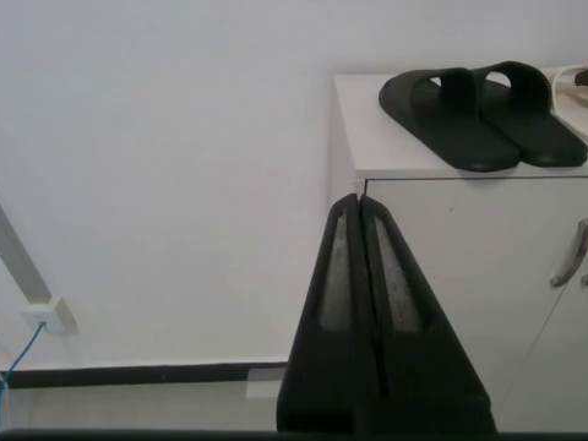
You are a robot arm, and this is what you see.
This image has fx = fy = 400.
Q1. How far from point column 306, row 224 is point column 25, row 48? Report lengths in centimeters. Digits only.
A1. 39.3

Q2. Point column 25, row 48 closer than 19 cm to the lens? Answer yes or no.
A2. No.

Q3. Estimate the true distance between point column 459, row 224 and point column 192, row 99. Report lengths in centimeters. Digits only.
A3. 34.5

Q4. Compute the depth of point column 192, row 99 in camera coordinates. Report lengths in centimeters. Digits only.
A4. 49.0

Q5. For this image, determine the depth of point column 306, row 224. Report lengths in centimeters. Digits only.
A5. 59.3

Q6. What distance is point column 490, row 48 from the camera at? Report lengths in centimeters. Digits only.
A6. 46.1

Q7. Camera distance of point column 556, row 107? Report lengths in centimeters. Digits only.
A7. 34.1

